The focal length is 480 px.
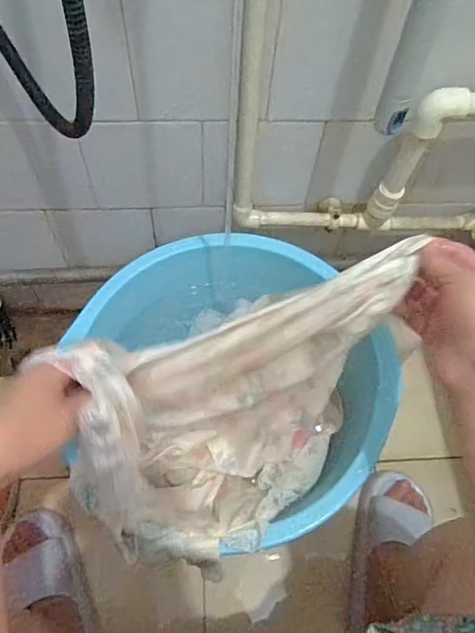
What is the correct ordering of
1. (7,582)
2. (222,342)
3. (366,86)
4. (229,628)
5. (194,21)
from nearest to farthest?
(222,342) → (194,21) → (366,86) → (7,582) → (229,628)

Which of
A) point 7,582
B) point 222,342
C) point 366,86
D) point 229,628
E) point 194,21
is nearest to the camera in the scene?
point 222,342

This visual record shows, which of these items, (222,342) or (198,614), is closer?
(222,342)

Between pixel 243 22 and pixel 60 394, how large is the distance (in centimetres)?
38.1

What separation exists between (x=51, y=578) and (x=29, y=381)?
497 mm

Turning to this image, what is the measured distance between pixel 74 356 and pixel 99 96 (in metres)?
0.321

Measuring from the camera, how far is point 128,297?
585 millimetres

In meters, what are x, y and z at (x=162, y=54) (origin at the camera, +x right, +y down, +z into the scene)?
(-0.077, -0.270, 0.498)

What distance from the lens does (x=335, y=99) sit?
22.36 inches

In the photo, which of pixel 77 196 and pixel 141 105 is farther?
pixel 77 196

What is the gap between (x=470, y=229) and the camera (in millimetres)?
703

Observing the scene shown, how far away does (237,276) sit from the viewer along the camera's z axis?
0.621m

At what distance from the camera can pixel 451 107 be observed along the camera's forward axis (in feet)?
1.694

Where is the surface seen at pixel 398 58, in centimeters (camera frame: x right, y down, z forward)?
(15.0, -24.0, 44.8)

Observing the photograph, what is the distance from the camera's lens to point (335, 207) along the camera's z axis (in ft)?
2.326

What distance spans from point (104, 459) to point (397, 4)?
1.617 ft

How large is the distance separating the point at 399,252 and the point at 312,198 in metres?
0.361

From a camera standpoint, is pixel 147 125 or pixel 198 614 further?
pixel 198 614

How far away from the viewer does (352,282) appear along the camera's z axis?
0.381m

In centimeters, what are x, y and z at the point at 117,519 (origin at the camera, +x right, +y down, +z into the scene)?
(-11.1, 18.9, 44.8)

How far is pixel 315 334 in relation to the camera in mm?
406

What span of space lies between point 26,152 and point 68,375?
364 mm

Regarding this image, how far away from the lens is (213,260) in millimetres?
609
